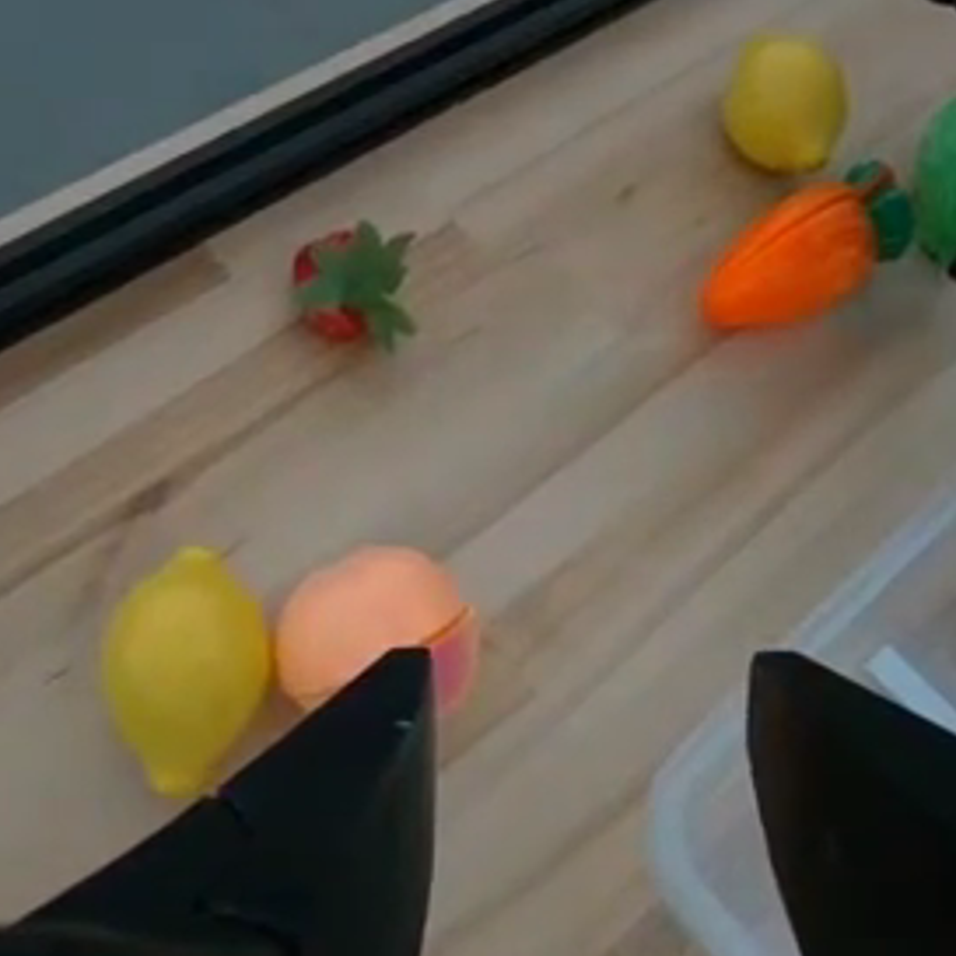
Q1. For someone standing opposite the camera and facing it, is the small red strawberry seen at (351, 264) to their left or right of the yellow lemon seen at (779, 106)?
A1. right

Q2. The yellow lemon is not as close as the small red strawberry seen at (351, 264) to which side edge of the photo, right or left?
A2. left

